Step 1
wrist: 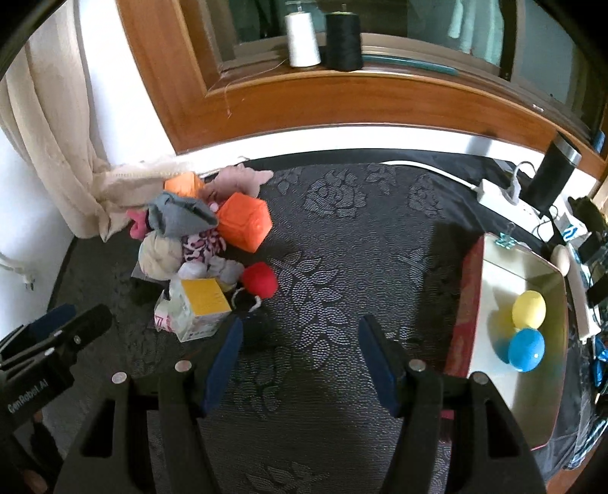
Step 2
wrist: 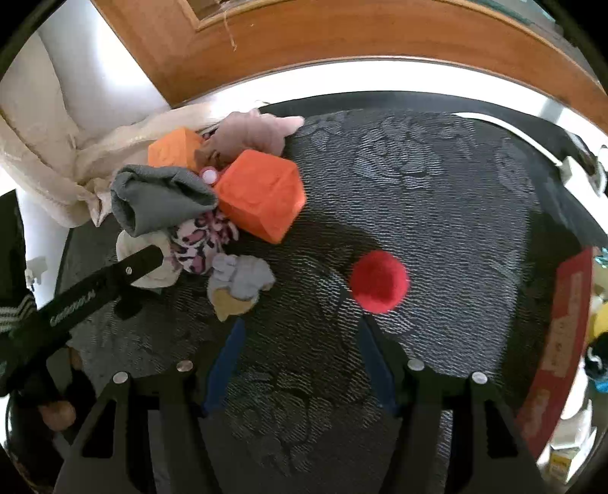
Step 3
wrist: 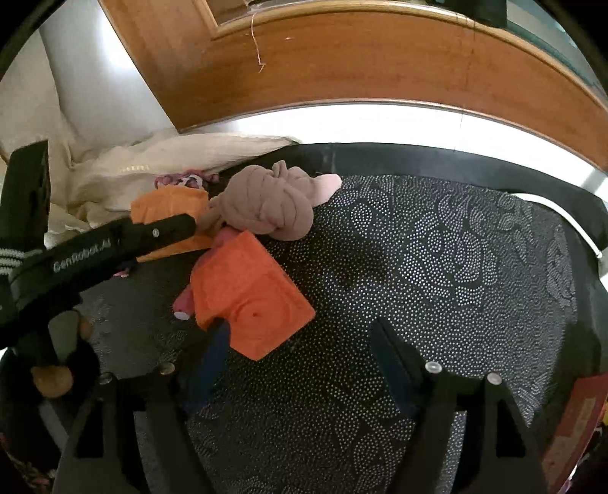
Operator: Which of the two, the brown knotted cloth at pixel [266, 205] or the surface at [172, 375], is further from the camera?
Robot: the brown knotted cloth at pixel [266, 205]
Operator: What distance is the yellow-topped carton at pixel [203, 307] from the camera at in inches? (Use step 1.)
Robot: 7.9 inches
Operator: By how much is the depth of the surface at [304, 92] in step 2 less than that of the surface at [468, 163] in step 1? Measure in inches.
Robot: 4.0 inches
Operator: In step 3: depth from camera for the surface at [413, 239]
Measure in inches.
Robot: 6.6 inches
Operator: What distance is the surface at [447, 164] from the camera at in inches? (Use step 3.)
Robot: 7.6 inches
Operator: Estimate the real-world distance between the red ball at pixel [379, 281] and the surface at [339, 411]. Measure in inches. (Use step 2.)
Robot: 4.0 inches
